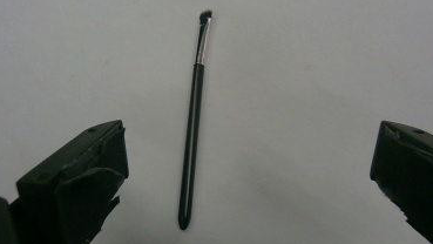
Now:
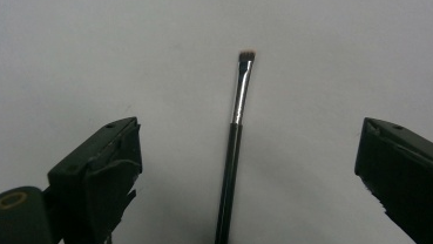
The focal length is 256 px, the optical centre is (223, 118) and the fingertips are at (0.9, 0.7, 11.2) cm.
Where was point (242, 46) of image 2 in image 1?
[203, 8]
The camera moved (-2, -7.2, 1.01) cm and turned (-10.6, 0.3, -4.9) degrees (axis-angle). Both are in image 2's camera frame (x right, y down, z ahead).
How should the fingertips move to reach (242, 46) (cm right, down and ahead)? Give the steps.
In image 1: (203, 8)
Lens distortion: small
With the camera's turn undone = (203, 8) rotated by (10.6, -0.3, 4.9) degrees = (212, -55)
Shift in y = -55 − 46 = -101 px
Pixels from centre = -55 − 118 = -173 px
Depth = (focal length × move down − pixels from centre × move ahead) ÷ shift = (256 × (-7.2) − (-173) × 1.01) ÷ (-101) = (-1843.2 − (-174.73)) ÷ (-101) = -1668.47 ÷ (-101) = 16.5 cm
Right of the camera = (x − centre x) × depth ÷ focal length = (242 − 223) × 16.5 ÷ 256 = 1.2 cm
Down from the camera = (y − centre y) × depth ÷ focal length = (46 − 118) × 16.5 ÷ 256 = -4.6 cm
Offset = (right, down, depth) − fingertips = (1.2, -4.6, 16.5) − (0.9, 0.7, 11.2) = (0.3, -5.3, 5.3) cm
Between the fingers? no
